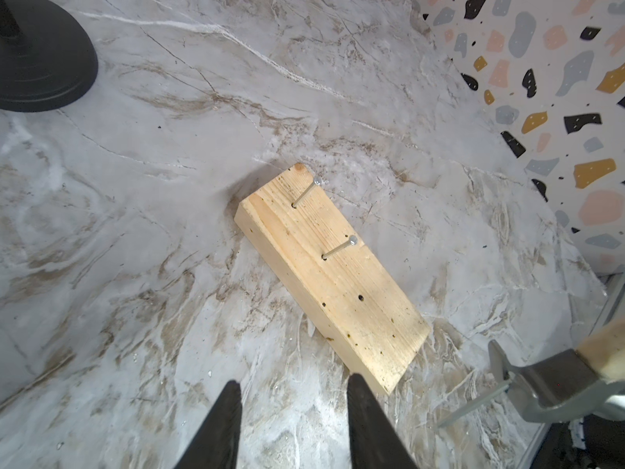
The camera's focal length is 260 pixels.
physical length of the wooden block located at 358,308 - 0.196 m.
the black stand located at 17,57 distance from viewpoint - 0.218 m.
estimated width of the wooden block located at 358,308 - 0.083 m.
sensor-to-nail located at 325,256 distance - 0.232 m.
